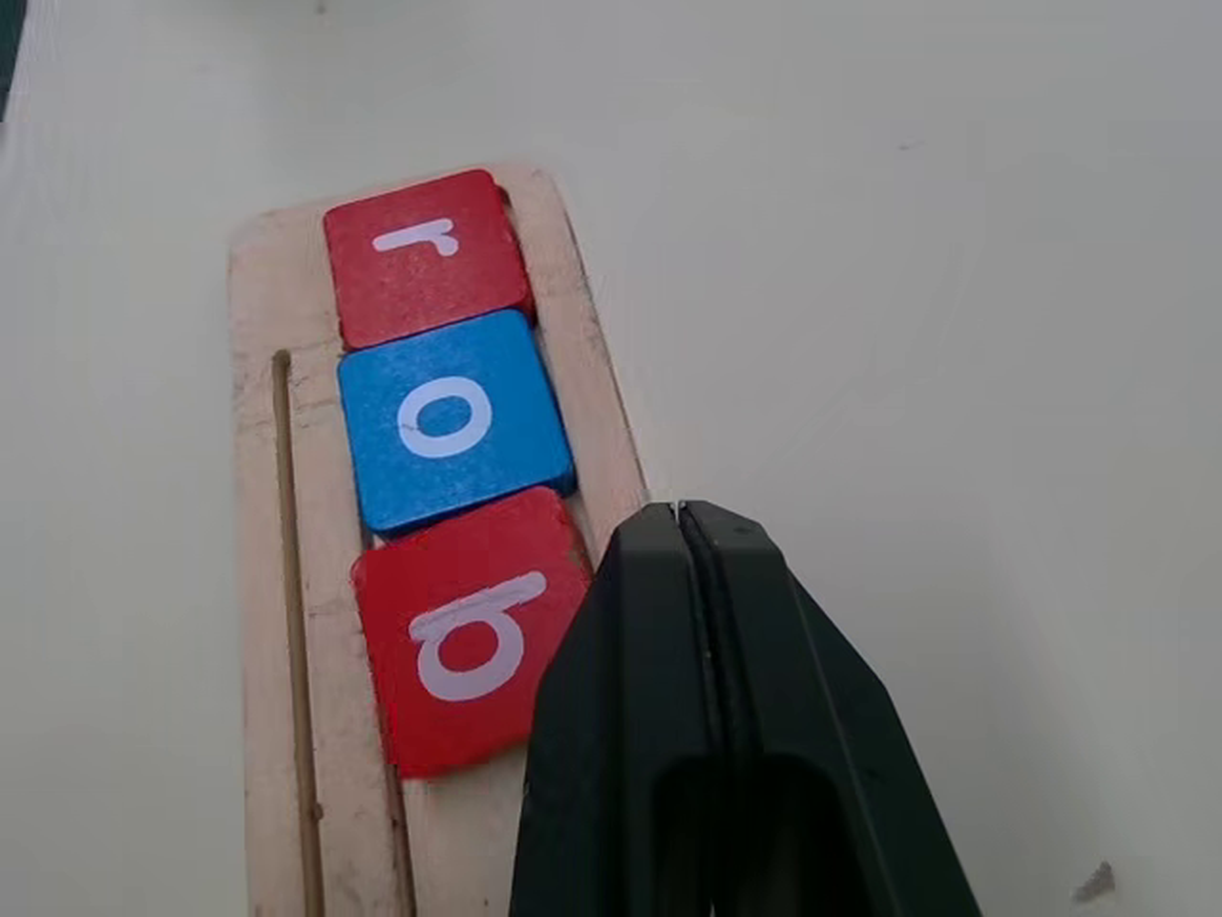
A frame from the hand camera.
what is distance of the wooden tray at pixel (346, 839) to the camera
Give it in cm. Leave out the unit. 9.5
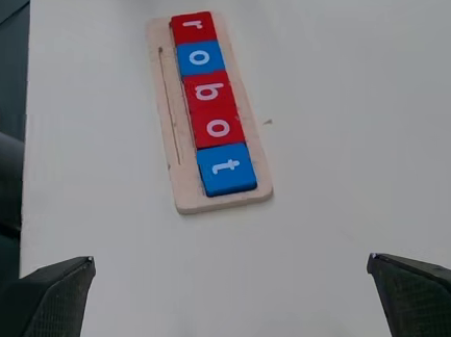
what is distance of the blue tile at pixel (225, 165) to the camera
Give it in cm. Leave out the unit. 24.5
